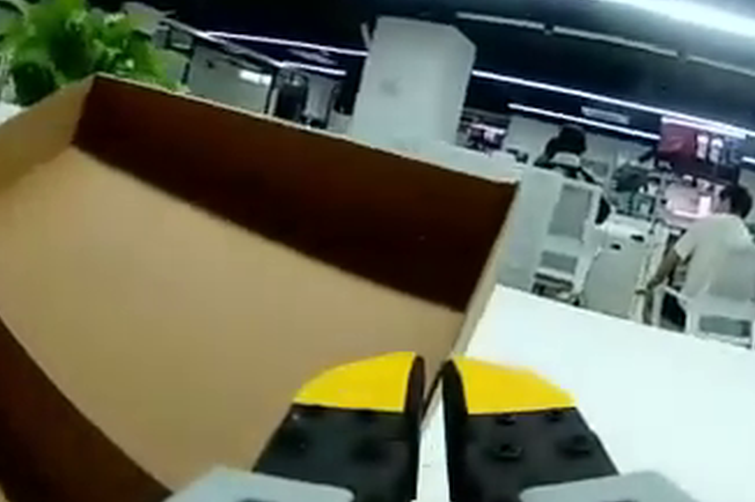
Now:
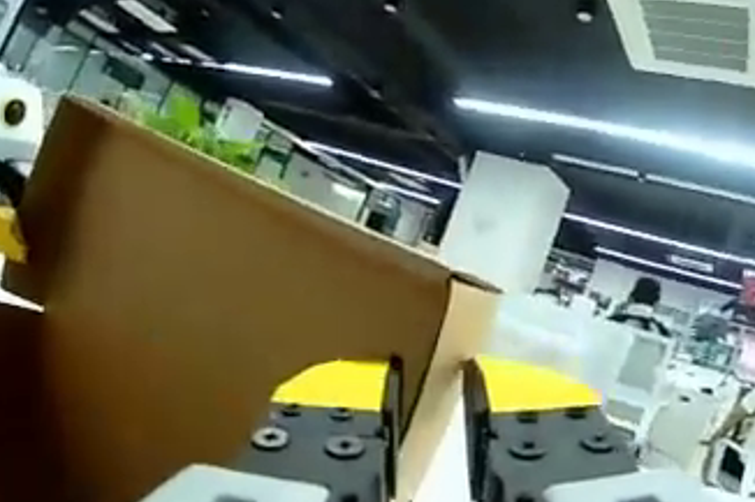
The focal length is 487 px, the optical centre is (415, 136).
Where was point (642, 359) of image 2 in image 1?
[571, 208]
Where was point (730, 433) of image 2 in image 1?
[666, 280]
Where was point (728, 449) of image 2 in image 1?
[666, 296]
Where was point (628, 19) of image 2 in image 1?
out of view
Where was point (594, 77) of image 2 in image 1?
out of view
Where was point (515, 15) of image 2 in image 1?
out of view
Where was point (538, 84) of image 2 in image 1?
out of view
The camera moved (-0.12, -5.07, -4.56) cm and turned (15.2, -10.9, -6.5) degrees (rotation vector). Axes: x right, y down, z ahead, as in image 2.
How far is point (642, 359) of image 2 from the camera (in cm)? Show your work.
Match in image 1: (571, 208)
Lens distortion: too large to triangulate
Depth ~ 194.8 cm
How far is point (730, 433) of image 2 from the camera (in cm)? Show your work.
Match in image 1: (666, 280)
Lens distortion: too large to triangulate
Depth ~ 177.7 cm
